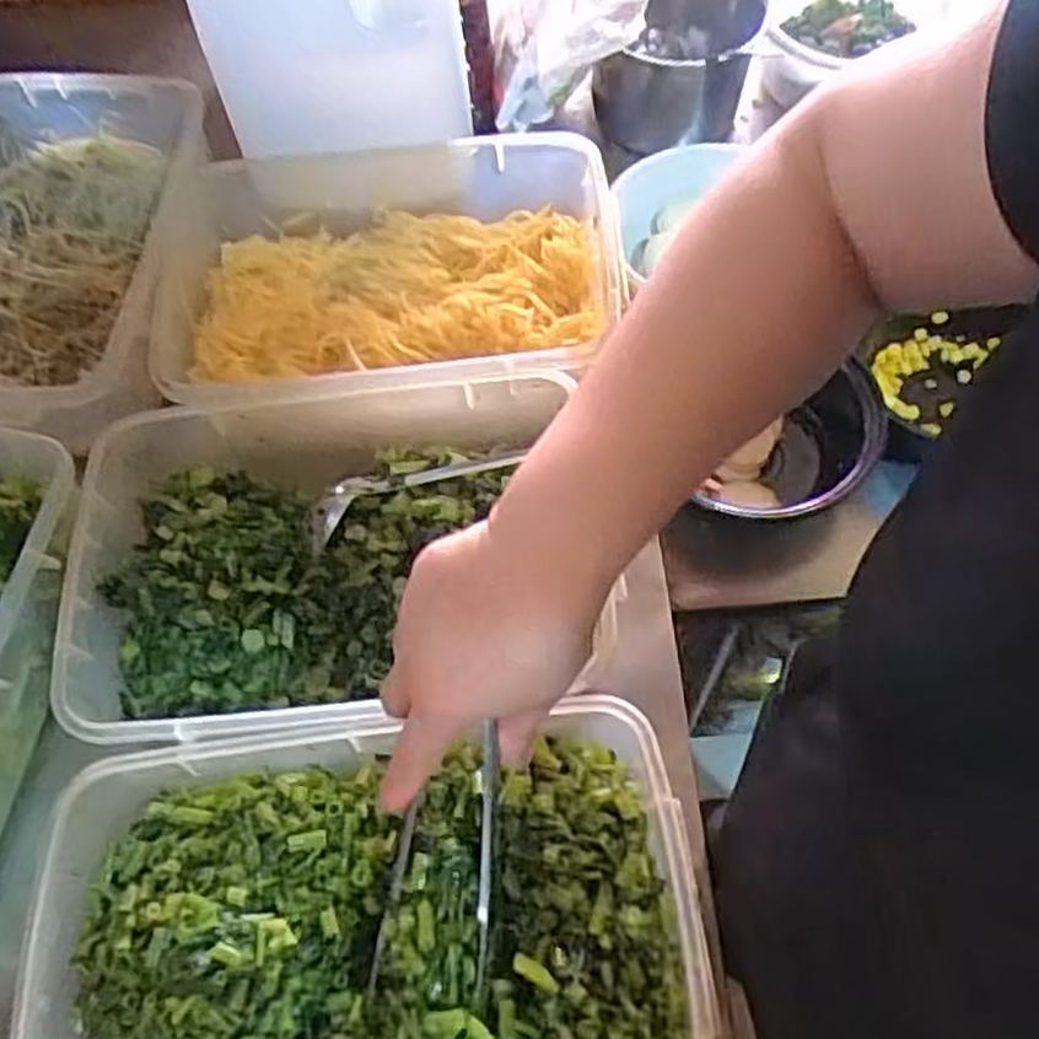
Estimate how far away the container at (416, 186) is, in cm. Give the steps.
Edges: (156, 288), (621, 247)
True span ≈ 33.2 cm
Apparent span = √((621 − 156)² + (288 − 247)²) = 467 px
Focal length ≈ 930 px
Distance from the camera = focal length × true span / apparent span = 930 × 33.2 / 467 = 66.1 cm
